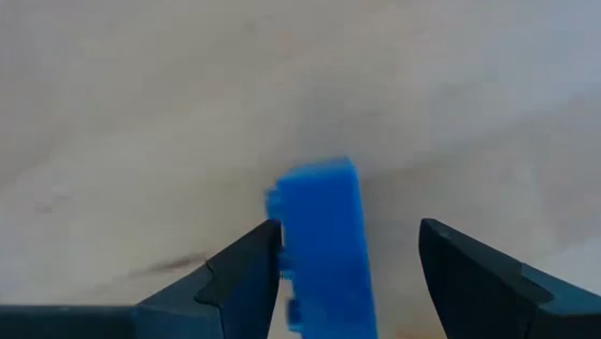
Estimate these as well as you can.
distance between pixel column 248, row 97 and pixel column 548, row 155 (centimeters) ... 11.3
pixel column 248, row 97 distance to camera (centimeters) ... 12.7
true distance pixel column 568, row 111 to pixel column 12, row 232 (centimeters) ... 21.1
